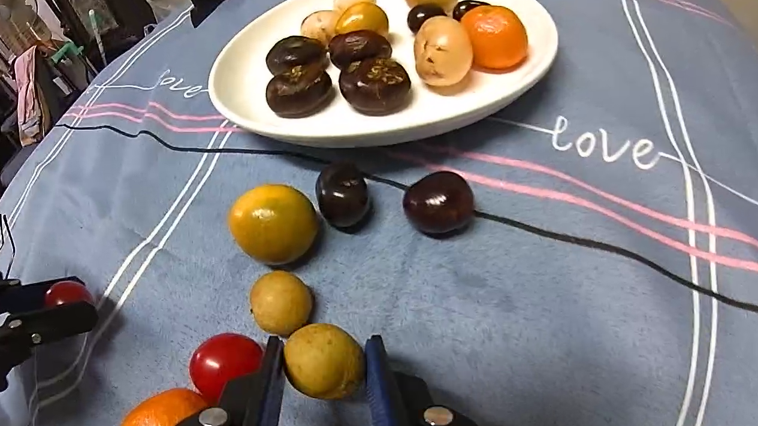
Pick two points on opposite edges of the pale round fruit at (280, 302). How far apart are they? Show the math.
Real span ~ 2.7 cm
Opposite edges: (258, 325), (301, 281)
Span in the image = sqrt((301 - 258)**2 + (325 - 281)**2) = 62 px
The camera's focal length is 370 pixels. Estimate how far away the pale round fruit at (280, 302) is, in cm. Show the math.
Distance = focal length * real span / span in the image = 370 * 2.7 / 62 = 16.1 cm
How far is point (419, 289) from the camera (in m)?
0.155
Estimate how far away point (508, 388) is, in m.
0.121
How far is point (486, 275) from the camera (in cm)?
14.7
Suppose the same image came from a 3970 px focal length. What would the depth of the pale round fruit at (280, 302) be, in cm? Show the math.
Distance = focal length * real span / span in the image = 3970 * 2.7 / 62 = 172.9 cm
